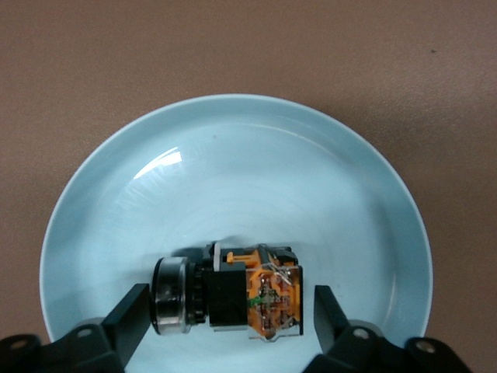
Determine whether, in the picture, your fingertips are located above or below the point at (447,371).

above

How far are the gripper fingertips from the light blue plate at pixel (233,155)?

about 8.1 cm

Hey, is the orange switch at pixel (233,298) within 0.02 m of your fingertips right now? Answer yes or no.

no

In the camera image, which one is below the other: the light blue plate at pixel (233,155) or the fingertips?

the fingertips

